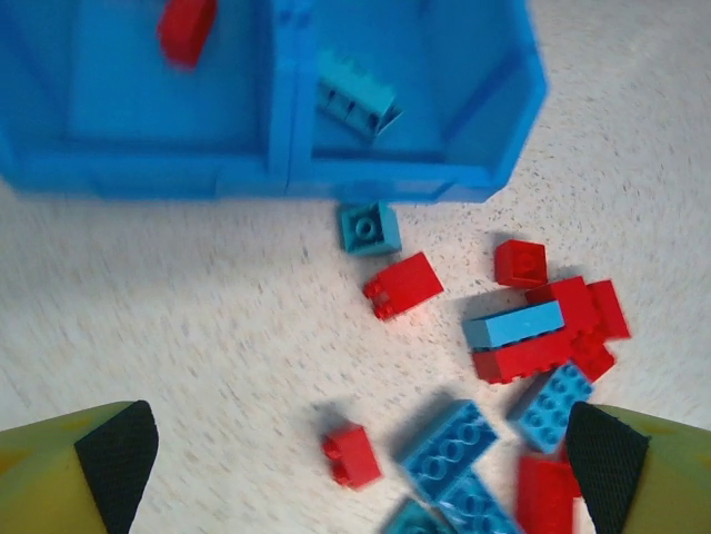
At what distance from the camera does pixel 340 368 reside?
29.3cm

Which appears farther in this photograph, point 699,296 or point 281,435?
point 699,296

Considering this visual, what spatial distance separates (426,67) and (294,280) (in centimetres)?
22.5

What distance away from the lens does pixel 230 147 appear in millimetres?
312

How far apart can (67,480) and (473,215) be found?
330 mm

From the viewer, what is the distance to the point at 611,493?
0.254 feet

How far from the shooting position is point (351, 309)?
30.6 centimetres

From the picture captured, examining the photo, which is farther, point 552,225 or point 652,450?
point 552,225

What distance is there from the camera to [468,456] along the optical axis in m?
0.278

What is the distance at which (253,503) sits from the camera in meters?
0.257

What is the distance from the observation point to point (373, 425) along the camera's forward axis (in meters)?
0.288

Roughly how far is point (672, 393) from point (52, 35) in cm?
53.0

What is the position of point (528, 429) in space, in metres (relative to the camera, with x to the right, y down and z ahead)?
(0.119, 0.112, 0.295)

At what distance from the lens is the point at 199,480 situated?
25.3cm

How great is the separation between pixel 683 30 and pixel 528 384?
479mm

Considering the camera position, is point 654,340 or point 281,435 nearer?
point 281,435

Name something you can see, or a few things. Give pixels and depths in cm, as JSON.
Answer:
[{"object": "loose legos", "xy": [532, 339], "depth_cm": 30.3}]

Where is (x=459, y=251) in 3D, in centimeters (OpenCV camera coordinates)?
(8.2, -1.1, 34.2)
